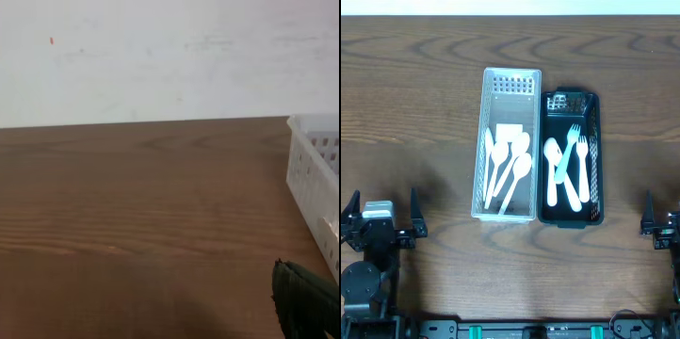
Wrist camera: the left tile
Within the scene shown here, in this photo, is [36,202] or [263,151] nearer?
[36,202]

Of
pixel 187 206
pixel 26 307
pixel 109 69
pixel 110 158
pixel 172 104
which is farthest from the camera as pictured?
pixel 172 104

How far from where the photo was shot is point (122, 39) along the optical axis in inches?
20.99

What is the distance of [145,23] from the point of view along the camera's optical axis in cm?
52.2

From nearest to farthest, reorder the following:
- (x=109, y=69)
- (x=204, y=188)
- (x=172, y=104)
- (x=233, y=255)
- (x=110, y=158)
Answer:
(x=233, y=255) < (x=204, y=188) < (x=110, y=158) < (x=109, y=69) < (x=172, y=104)

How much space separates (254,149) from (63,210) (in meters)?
0.312

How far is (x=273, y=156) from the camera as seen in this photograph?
496 mm

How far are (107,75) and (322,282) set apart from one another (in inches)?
21.54

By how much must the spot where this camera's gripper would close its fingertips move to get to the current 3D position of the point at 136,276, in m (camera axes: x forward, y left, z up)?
(0.202, 0.019, -0.070)

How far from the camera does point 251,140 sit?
537 millimetres

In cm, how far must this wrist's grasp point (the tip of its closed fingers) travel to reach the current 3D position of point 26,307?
22.4

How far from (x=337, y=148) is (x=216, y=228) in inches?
7.33

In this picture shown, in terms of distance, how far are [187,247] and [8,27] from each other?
489 millimetres

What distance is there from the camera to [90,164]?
1.574 feet

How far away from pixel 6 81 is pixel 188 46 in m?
0.351

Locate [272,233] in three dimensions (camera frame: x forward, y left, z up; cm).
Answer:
(35.1, -11.1, -6.9)

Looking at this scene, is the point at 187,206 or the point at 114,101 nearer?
the point at 187,206

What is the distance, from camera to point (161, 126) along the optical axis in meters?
0.596

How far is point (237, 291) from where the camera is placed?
0.286 metres

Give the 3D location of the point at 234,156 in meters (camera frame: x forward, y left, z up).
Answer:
(0.497, -0.100, 0.021)

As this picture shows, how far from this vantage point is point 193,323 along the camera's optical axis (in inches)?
10.14

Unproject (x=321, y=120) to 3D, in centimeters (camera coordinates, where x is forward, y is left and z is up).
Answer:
(39.2, -18.0, 5.9)

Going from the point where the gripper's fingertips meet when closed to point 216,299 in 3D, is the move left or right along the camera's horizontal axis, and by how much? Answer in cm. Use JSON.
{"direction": "right", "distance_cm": 5.5}

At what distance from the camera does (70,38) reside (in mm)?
527

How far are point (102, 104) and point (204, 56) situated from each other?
212 mm

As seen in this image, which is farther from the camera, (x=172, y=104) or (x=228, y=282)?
(x=172, y=104)

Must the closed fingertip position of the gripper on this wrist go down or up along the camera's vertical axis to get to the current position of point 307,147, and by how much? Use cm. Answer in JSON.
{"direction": "up", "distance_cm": 5.6}
